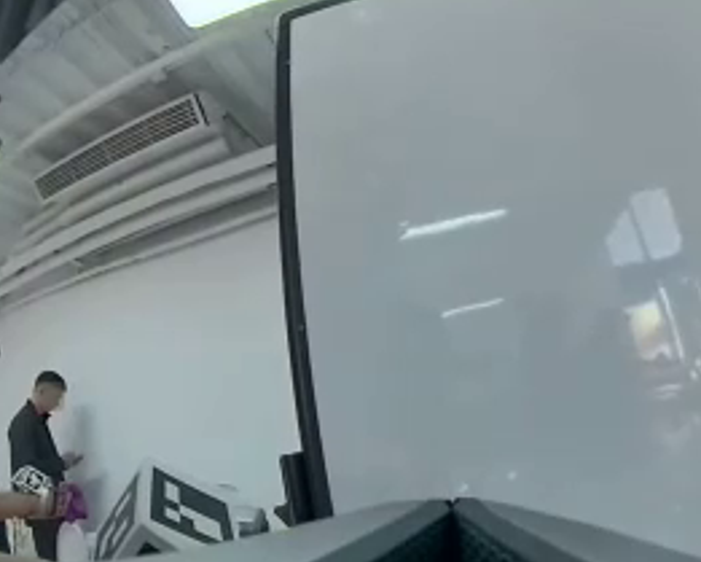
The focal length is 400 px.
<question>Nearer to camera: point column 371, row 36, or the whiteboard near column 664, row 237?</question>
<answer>The whiteboard near column 664, row 237</answer>
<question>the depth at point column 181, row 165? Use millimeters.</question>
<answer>About 2263 mm</answer>
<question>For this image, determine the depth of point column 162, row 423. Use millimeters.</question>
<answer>About 2547 mm</answer>
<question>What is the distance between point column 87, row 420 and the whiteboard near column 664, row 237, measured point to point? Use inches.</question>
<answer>About 139.5 in</answer>
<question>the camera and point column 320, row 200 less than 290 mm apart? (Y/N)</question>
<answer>N</answer>
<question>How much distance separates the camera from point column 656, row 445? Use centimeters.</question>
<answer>About 26.7 cm</answer>
